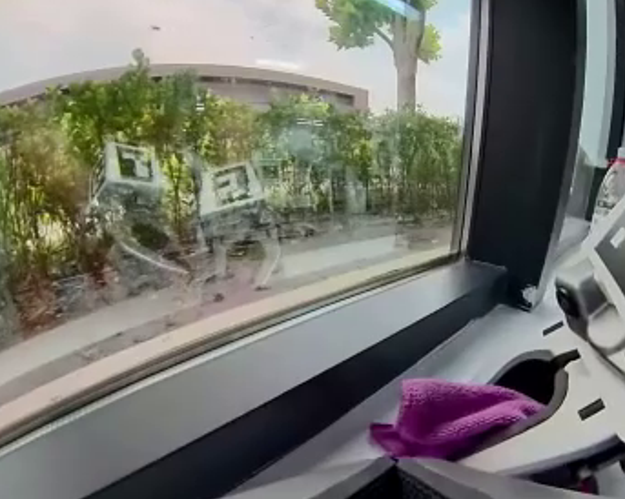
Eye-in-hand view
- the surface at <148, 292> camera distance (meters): 0.19
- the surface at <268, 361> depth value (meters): 0.17
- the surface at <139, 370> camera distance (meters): 0.17
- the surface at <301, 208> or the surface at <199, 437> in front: surface at <199, 437>
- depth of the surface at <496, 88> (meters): 0.30
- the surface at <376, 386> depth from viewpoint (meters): 0.19
